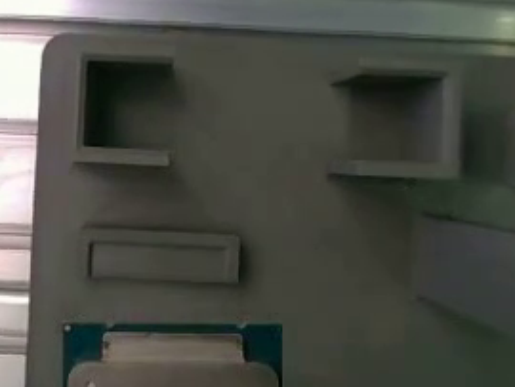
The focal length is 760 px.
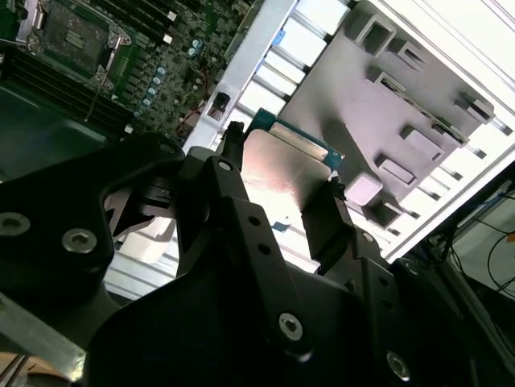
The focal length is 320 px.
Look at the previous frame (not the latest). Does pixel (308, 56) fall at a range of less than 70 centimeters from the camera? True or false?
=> true
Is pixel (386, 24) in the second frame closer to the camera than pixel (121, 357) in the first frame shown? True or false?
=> false
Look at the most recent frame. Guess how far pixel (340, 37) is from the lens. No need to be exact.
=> 35 centimeters
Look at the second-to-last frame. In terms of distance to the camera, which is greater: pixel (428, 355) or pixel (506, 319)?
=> pixel (428, 355)
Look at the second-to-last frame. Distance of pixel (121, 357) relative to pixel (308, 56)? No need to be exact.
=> 17 centimeters
